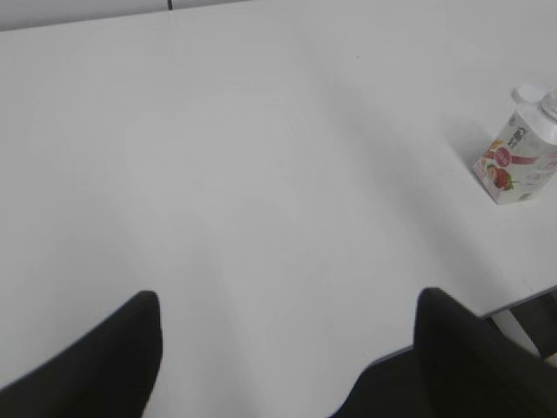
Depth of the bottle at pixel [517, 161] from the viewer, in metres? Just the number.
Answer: 0.403
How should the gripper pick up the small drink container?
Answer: Grip it gently around its sides so it isn't crushed.
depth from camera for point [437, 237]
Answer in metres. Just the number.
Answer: 0.415
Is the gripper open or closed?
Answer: Open
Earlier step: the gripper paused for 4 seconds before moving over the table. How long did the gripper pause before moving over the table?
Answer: 4 seconds
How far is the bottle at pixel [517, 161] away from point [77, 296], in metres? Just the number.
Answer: 0.411
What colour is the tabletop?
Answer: White
